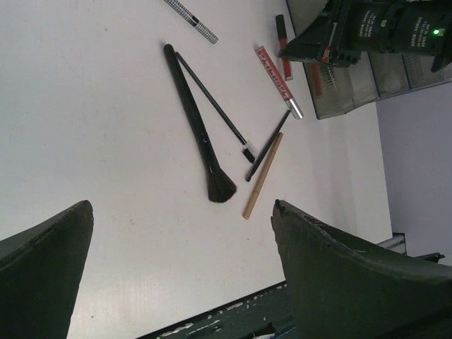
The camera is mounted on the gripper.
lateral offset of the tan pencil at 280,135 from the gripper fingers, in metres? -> Should be 0.145 m to the right.
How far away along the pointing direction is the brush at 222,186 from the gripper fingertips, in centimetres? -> 13.3 cm.
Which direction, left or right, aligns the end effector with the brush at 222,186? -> For the brush at 222,186, it's right.
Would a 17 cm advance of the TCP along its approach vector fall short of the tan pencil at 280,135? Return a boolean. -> true
